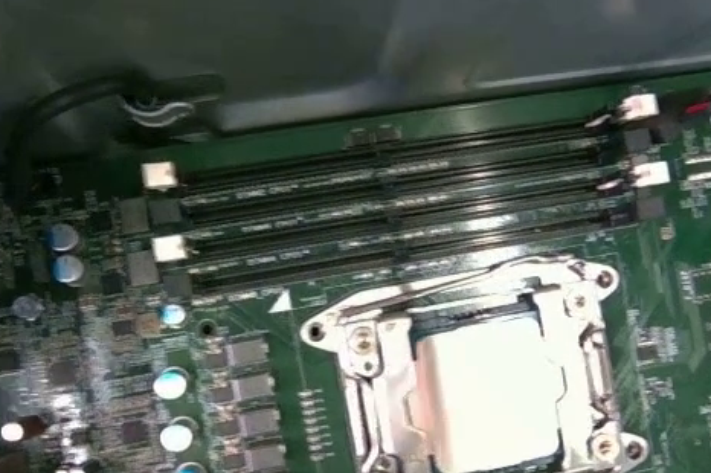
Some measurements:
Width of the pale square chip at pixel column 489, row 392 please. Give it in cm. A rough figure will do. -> about 4 cm
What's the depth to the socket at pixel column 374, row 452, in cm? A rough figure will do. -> about 18 cm
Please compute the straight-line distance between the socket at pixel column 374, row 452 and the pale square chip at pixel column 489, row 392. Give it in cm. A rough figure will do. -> about 4 cm
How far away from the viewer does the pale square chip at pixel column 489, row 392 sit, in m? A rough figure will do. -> about 0.18 m
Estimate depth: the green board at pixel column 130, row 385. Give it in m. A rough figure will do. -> about 0.18 m
